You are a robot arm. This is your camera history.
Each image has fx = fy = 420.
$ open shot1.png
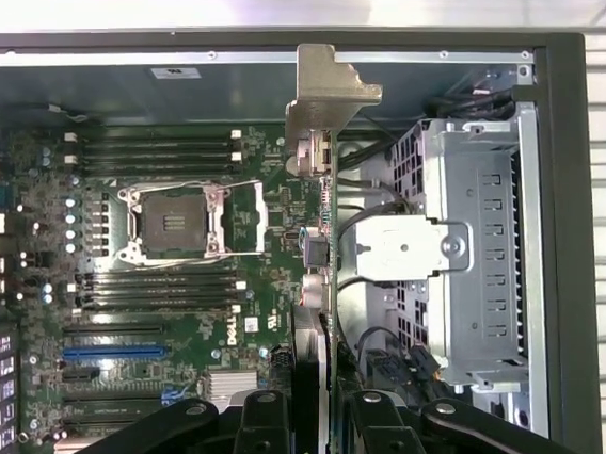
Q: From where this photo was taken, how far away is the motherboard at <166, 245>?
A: Roughly 37.9cm
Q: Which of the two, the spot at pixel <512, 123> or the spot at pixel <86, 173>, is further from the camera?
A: The spot at pixel <86, 173>
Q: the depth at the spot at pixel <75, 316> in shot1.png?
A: Roughly 35.4cm
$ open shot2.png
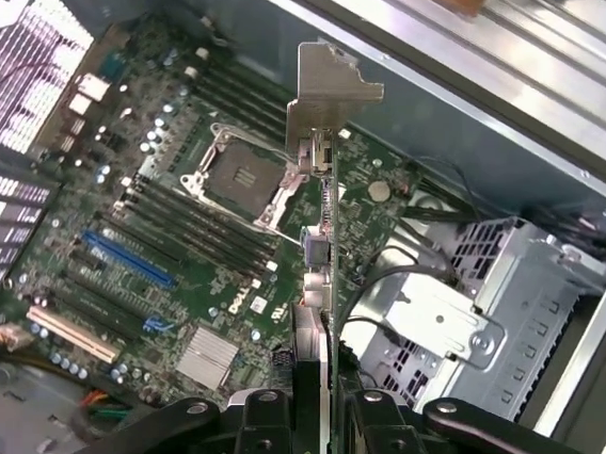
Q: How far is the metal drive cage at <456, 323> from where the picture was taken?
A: Roughly 30.8cm
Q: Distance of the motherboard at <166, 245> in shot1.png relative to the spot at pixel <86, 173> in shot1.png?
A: Roughly 10.0cm
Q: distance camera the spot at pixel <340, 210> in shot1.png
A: Roughly 40.4cm
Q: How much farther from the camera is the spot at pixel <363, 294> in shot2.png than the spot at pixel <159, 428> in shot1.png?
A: 30.0cm
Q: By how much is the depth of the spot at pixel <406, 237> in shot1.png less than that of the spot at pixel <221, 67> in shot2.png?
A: 7.8cm
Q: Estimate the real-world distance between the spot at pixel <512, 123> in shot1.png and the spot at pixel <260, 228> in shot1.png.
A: Roughly 21.9cm
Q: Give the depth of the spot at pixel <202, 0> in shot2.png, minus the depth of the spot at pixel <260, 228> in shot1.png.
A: -7.4cm
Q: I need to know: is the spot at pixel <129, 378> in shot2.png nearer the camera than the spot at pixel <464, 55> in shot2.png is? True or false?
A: True
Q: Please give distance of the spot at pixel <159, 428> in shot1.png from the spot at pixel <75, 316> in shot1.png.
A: Roughly 31.4cm
